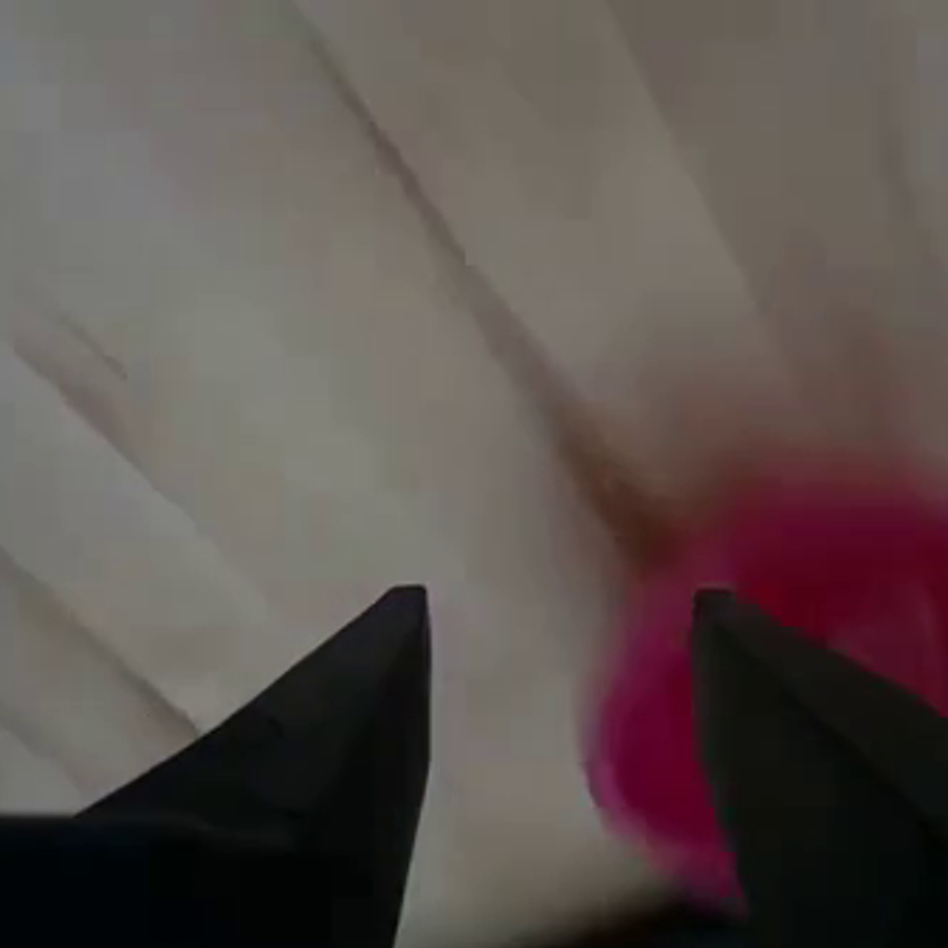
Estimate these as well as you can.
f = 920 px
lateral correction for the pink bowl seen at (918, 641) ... Right.
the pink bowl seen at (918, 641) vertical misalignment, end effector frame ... 5 cm down.
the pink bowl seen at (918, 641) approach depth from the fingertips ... 8 cm.
